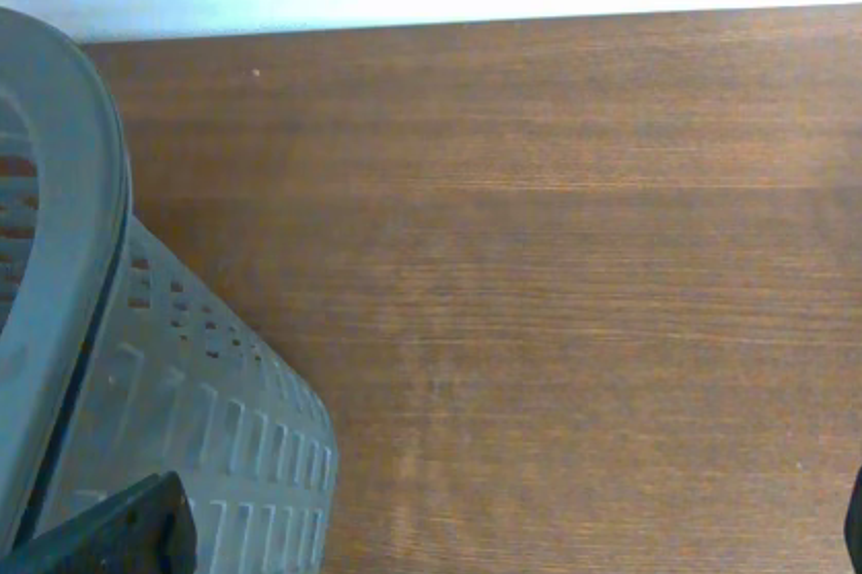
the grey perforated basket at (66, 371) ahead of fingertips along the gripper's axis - 4.5 centimetres.
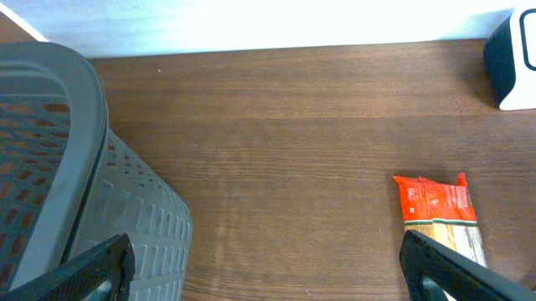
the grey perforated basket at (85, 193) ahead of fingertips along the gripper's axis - 4.6 centimetres.
